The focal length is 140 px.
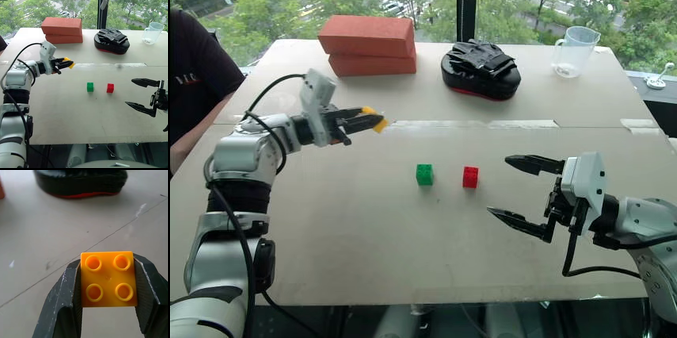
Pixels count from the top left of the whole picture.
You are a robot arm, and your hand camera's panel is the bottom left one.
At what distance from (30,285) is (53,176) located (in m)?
0.248

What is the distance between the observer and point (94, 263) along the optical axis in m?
0.086

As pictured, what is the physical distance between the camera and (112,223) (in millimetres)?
299

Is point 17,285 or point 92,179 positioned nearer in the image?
point 17,285

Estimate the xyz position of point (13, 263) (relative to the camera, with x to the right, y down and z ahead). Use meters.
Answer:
(-0.104, 0.014, 0.211)

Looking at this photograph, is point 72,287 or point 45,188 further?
point 45,188

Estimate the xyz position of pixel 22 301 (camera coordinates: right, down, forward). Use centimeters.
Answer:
(-7.7, 6.0, 17.7)

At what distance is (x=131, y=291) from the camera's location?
0.076 m

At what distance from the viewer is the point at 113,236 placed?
0.894ft

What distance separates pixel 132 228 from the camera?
0.295 m

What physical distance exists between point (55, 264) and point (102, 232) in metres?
0.118

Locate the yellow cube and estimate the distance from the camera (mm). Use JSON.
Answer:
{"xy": [108, 279], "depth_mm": 81}

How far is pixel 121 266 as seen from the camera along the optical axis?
84 millimetres

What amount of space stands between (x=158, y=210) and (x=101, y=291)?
0.368 meters

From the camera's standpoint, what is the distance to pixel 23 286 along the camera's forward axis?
0.190m

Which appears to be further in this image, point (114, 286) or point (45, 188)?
point (45, 188)

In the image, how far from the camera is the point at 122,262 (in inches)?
3.34
